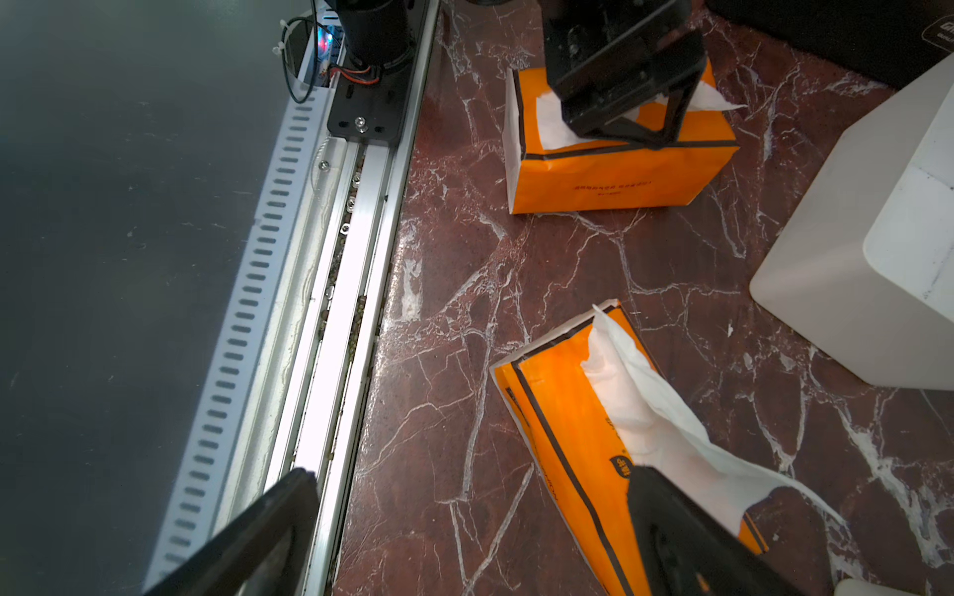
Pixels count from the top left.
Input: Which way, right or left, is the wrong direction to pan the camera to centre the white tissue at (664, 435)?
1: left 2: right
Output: 1
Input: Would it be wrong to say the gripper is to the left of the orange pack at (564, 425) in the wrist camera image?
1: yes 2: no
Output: 2
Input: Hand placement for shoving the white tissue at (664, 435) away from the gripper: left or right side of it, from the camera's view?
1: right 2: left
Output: 2
